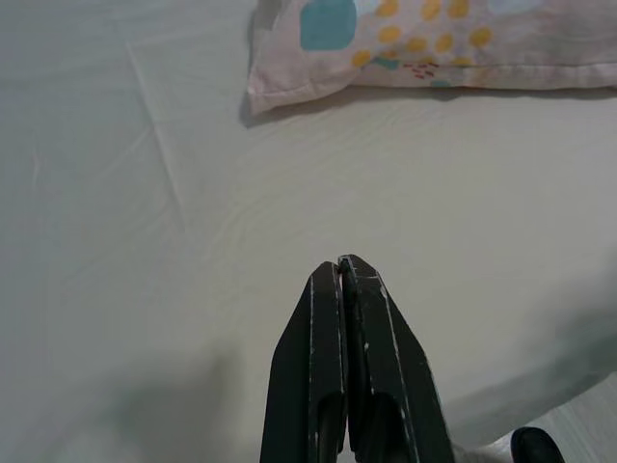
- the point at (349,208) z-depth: 33.7 centimetres
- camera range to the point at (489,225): 31.4 centimetres
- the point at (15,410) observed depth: 31.8 centimetres
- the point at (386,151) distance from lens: 35.0 centimetres
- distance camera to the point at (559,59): 30.5 centimetres
